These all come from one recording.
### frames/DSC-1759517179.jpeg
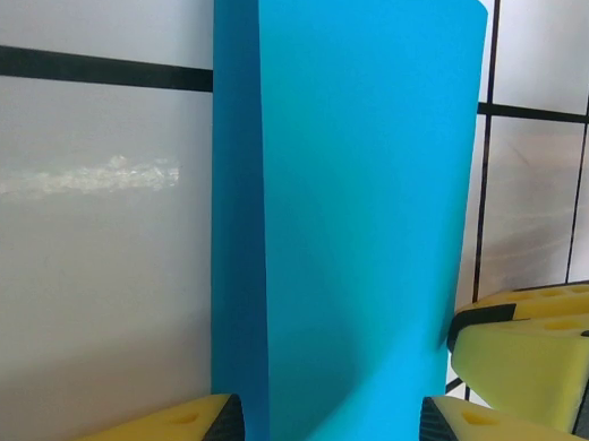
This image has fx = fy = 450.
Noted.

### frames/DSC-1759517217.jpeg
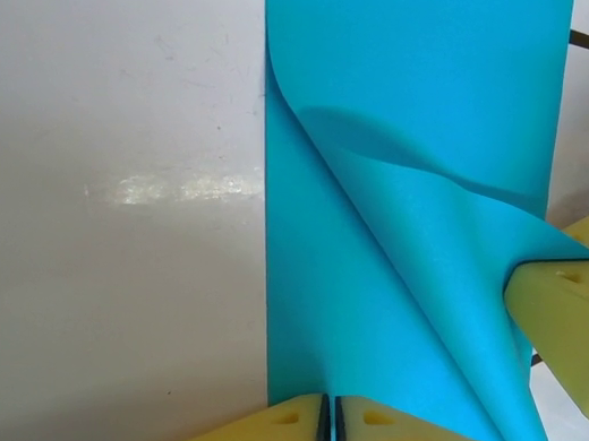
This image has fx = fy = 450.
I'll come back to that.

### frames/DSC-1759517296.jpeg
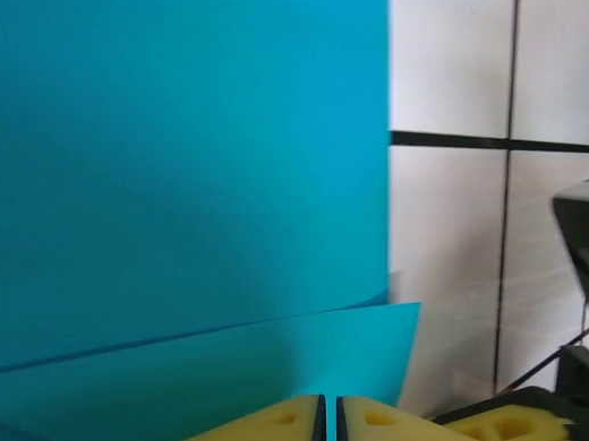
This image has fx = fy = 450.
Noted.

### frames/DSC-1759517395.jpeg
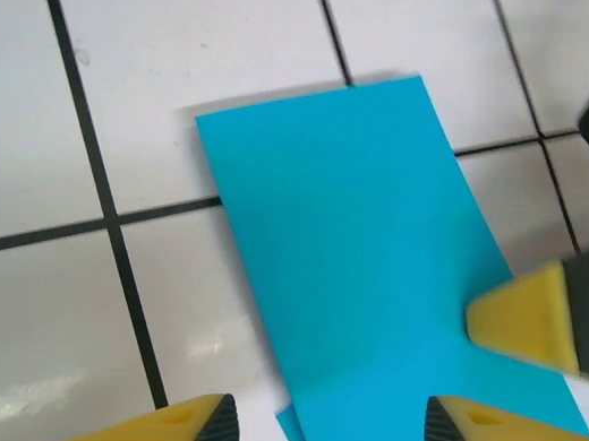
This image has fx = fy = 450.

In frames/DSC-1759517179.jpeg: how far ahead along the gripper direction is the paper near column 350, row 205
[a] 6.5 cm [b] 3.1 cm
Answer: b
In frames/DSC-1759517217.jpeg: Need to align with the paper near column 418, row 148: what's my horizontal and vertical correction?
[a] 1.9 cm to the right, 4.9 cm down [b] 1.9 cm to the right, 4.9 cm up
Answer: b
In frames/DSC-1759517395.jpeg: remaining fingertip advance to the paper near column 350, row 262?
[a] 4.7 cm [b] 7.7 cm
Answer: b
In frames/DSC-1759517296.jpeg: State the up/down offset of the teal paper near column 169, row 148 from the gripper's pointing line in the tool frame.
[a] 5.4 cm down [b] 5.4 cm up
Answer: b
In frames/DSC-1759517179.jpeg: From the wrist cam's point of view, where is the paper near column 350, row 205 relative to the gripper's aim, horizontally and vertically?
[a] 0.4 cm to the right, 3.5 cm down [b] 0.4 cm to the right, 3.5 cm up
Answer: b
